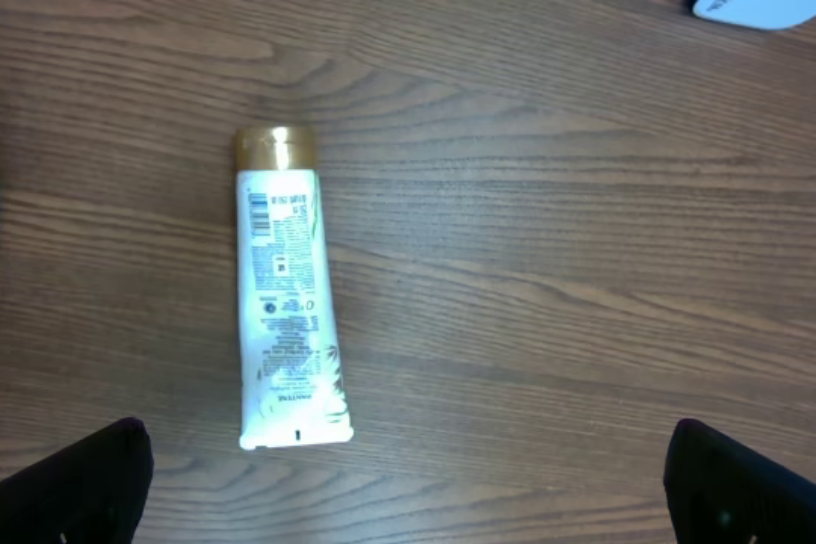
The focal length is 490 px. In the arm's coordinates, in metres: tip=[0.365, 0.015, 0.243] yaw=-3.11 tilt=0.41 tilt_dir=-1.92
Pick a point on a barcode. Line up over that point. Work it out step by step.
Barcode: pixel (257, 198)
Spot straight below the gripper: (338, 295)
Offset right in the picture ≈ -0.049 m
Offset up in the picture ≈ 0.062 m
Picture right, in the arm's axes = (cos(yaw), sin(yaw)) = (cos(-3.11), sin(-3.11)) = (-1.000, -0.032)
Picture up, in the arm's axes = (-sin(yaw), cos(yaw)) = (0.032, -1.000)
Move = offset right × picture right + offset up × picture up = -0.049 × (-1.000, -0.032) + 0.062 × (0.032, -1.000) = (0.051, -0.060) m
Goal = tip + move = (0.365, 0.015) + (0.051, -0.060) = (0.416, -0.045) m
Distance to move = √(0.051² + (-0.060)²) = 0.079 m
Lined up before the move (within 0.02 m)? 0.079 ≥ 0.02, so no
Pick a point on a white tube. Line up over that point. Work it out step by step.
White tube: pixel (295, 402)
Spot straight below the gripper: (338, 295)
Offset right in the picture ≈ -0.028 m
Offset up in the picture ≈ -0.069 m
Picture right, in the arm's axes = (cos(yaw), sin(yaw)) = (cos(-3.11), sin(-3.11)) = (-1.000, -0.032)
Picture up, in the arm's axes = (-sin(yaw), cos(yaw)) = (0.032, -1.000)
Move = offset right × picture right + offset up × picture up = -0.028 × (-1.000, -0.032) + (-0.069) × (0.032, -1.000) = (0.026, 0.070) m
Goal = tip + move = (0.365, 0.015) + (0.026, 0.070) = (0.391, 0.085) m
Distance to move = √(0.026² + 0.070²) = 0.075 m
Lined up before the move (within 0.02 m)? 0.075 ≥ 0.02, so no
